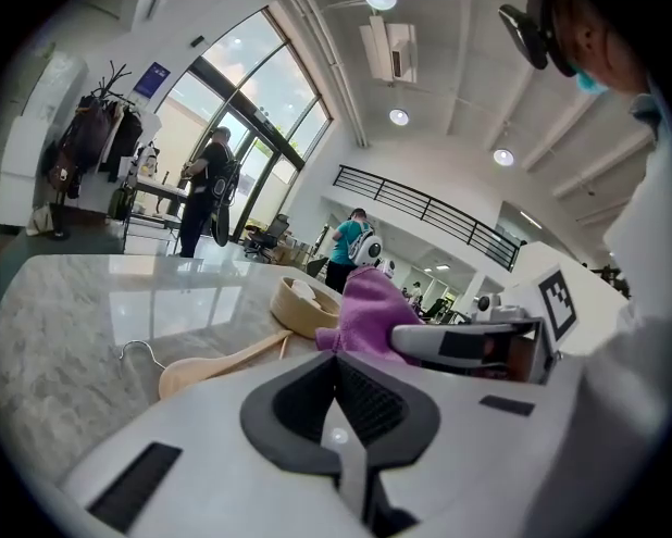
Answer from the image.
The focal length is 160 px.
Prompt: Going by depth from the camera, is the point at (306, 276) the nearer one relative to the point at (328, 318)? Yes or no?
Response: No.

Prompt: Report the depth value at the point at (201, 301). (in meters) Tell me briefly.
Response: About 0.31 m.

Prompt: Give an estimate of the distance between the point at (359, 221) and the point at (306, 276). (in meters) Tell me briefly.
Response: It comes to 1.59 m.

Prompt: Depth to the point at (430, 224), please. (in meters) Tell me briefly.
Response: Close to 4.31 m.

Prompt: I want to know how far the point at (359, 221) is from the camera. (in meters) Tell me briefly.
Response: I'd estimate 2.35 m.

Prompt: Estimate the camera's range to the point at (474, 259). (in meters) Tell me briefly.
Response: Its depth is about 3.87 m.

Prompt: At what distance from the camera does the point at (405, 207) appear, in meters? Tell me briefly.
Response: Somewhere near 4.65 m.

